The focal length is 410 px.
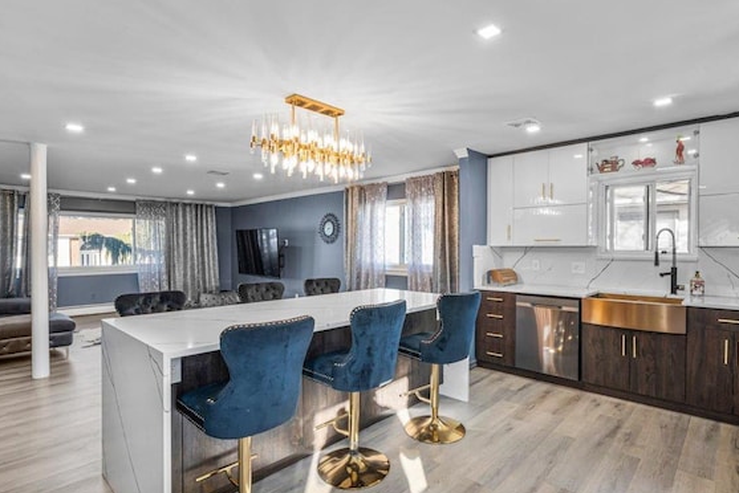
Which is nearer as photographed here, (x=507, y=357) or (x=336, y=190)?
(x=507, y=357)

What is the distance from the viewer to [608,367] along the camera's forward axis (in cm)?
359

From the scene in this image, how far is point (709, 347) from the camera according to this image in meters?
3.10

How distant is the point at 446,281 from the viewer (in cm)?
532

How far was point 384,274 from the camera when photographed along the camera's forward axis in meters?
6.23

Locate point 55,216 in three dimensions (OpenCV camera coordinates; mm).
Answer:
(-6025, -568, 8112)

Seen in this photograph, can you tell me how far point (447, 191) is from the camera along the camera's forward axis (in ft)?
17.5

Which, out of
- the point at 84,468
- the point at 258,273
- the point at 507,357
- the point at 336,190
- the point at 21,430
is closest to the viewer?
the point at 84,468

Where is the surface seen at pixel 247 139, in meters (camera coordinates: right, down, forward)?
(-1.26, -1.11, 4.30)

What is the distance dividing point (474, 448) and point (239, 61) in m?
2.90

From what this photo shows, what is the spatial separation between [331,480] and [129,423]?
1.13m

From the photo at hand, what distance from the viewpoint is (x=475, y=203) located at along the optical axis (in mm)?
4599

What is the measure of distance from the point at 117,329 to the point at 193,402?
27.7 inches

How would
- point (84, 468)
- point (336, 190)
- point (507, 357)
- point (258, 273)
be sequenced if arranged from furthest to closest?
1. point (258, 273)
2. point (336, 190)
3. point (507, 357)
4. point (84, 468)

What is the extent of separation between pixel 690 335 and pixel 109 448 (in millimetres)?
4215

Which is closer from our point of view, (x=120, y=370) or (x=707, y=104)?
(x=120, y=370)

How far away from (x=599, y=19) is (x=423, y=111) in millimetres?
1499

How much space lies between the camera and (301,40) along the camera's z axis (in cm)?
220

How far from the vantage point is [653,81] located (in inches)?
104

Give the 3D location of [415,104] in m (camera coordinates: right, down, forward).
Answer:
(0.36, -1.09, 3.11)

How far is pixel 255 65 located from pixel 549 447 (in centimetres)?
315

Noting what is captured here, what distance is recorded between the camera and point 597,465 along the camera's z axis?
249 cm

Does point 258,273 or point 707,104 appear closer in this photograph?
point 707,104
